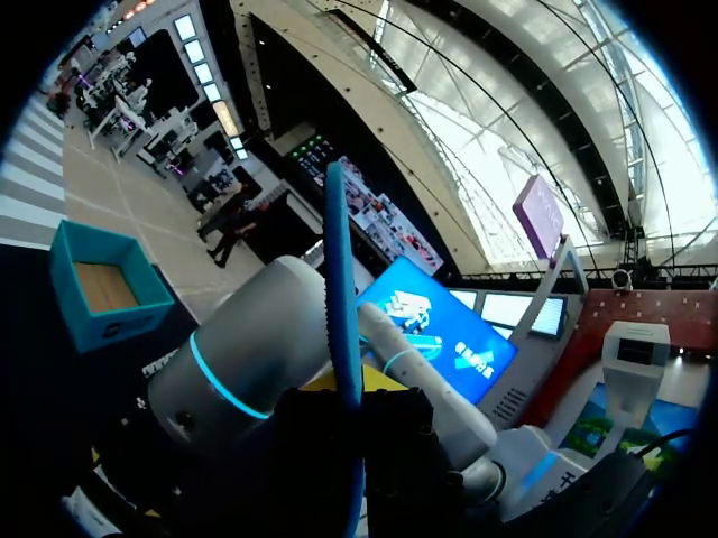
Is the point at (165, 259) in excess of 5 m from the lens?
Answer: no
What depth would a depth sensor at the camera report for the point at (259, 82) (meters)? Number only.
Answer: 5.50
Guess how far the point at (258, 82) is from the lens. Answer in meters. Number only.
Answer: 5.50
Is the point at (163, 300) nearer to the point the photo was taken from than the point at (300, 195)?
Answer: yes
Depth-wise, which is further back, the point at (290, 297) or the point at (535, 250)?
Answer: point at (535, 250)
